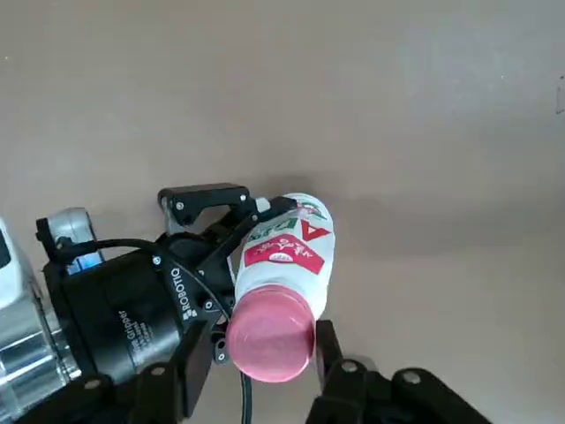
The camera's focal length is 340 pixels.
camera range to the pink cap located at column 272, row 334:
14.8 cm.
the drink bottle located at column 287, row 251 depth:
19.3 cm.
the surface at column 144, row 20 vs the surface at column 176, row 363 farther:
The surface at column 144, row 20.
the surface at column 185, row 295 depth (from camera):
23.0 cm.
